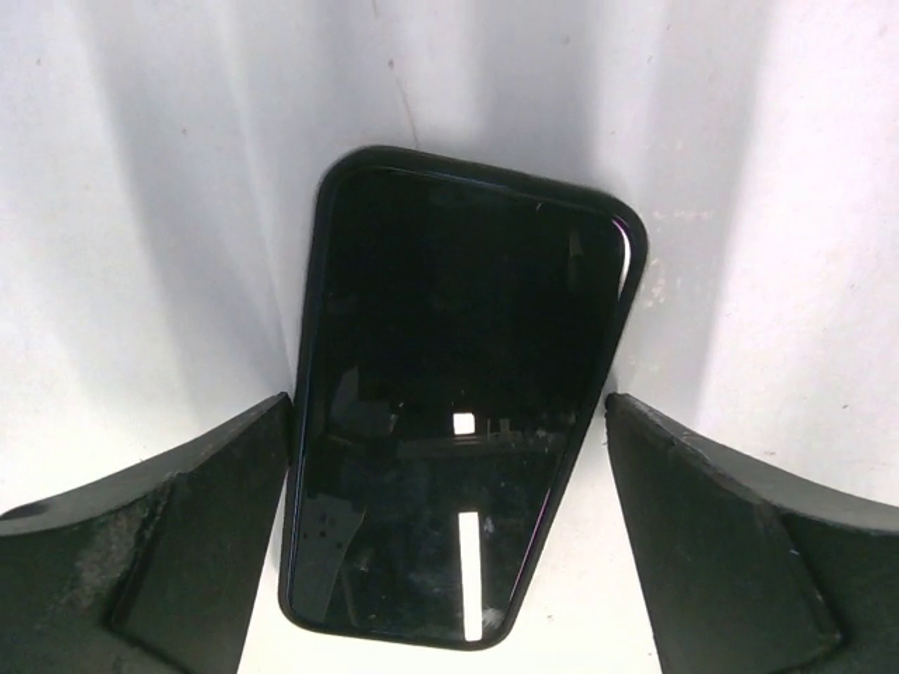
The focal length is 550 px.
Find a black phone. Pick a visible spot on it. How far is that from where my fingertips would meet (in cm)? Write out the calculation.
Where the fingertips would meet: at (447, 406), depth ~ 14.9 cm
Black phone: at (472, 287), depth ~ 13.3 cm
Ahead = object depth - fingertip depth = 13.3 - 14.9 = -1.6 cm
Right of the fingertips ~ 0.6 cm
Down from the fingertips ~ -3.1 cm
Distance = sqrt(ahead**2 + right**2 + down**2) = sqrt((-1.6)**2 + 0.6**2 + (-3.1)**2) = 3.5 cm
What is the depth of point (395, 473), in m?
0.16
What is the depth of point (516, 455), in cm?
15.3
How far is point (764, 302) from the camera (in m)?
0.14
